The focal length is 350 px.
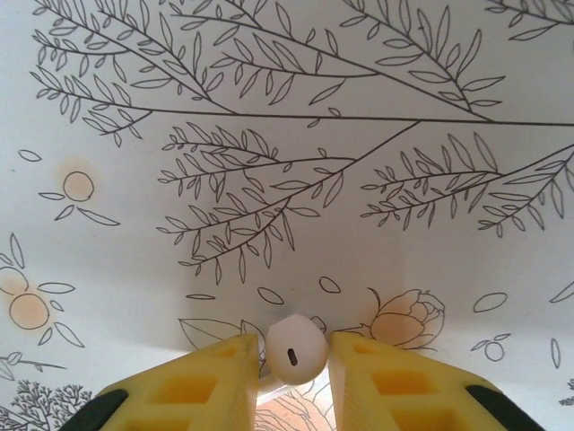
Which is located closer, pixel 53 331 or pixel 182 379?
pixel 182 379

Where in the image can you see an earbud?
[295,346]

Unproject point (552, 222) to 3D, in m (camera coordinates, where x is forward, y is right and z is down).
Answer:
(0.080, 0.061, 0.002)

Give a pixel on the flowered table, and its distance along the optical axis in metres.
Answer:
[269, 135], 0.082 metres

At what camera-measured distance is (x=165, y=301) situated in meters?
0.095

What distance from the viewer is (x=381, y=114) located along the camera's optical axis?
0.079 metres

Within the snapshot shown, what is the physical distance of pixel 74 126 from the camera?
87 mm

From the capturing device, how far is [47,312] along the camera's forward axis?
0.329 ft

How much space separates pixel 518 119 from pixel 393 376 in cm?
6.2

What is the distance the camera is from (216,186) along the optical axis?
8.6 cm

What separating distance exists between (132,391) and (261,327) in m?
0.038

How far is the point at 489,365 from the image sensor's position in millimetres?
90

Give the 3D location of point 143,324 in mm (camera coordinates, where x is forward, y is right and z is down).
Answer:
(98, -41, 31)

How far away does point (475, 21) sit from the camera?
7.3 centimetres

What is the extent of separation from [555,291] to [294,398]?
7.3cm

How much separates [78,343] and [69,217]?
38 mm

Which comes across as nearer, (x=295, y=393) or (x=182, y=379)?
(x=182, y=379)

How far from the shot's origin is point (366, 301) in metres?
0.089
